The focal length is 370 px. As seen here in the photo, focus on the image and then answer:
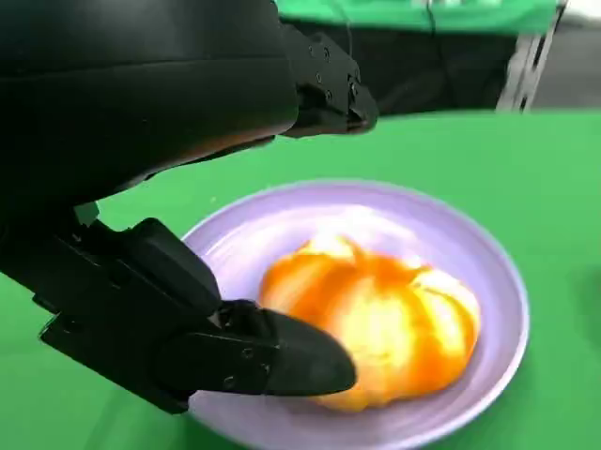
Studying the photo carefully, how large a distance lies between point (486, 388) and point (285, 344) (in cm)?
10.7

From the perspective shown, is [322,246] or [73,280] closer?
[73,280]

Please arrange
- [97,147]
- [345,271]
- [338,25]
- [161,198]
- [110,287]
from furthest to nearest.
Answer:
[338,25], [161,198], [345,271], [110,287], [97,147]

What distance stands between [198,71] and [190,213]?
268 millimetres

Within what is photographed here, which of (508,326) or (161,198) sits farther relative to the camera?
(161,198)

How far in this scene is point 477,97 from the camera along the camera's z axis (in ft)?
3.064

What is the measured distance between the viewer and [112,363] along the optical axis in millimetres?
88

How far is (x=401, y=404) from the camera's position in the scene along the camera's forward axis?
0.159 metres

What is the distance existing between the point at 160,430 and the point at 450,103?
974mm

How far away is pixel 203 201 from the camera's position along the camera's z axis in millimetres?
339

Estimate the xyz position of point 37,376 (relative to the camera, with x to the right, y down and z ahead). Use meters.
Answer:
(-0.143, 0.080, 0.195)

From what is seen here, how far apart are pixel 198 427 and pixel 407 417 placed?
9.4cm

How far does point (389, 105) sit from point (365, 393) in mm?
883

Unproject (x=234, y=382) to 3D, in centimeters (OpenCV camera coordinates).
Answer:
(-1.9, 4.1, 9.7)

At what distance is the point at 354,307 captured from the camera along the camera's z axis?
0.160 metres

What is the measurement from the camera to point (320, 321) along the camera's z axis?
15.8cm

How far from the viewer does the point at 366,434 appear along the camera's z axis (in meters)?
0.148

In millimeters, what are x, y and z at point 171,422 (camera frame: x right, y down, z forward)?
(-63, 93, 172)

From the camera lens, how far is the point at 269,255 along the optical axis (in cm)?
25.8

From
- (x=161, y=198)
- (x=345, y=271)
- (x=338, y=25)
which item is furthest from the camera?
(x=338, y=25)

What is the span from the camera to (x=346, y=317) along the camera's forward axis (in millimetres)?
157

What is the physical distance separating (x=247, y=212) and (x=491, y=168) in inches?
9.89

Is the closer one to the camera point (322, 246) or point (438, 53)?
point (322, 246)
